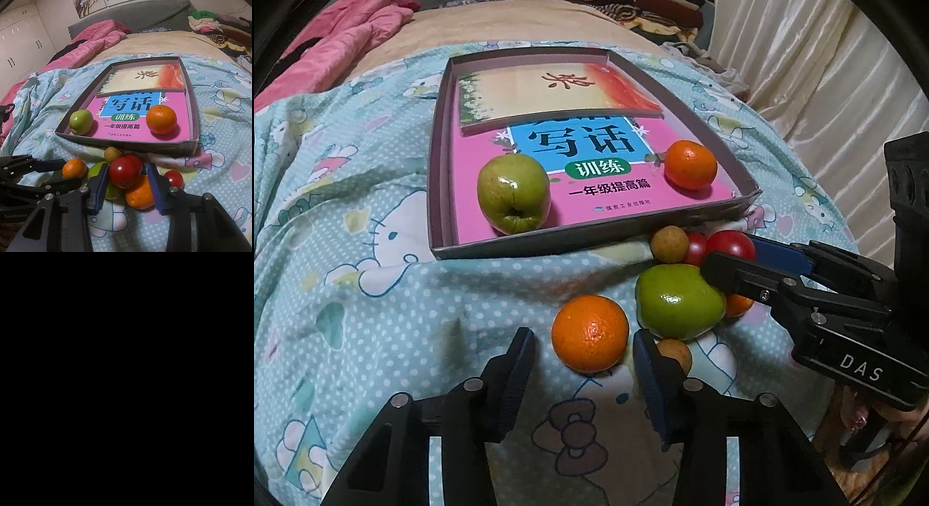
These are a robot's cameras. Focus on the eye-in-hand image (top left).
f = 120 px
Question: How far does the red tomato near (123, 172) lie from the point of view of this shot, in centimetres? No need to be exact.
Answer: 10 cm.

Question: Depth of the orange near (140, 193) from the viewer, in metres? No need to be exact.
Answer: 0.10 m.

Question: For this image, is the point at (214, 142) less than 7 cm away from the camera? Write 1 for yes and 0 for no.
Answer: 0

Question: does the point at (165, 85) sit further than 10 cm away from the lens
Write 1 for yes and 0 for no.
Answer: 1

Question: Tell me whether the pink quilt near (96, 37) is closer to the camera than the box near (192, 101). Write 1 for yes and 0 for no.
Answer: 0

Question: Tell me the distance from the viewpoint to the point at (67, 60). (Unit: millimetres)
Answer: 533 mm.

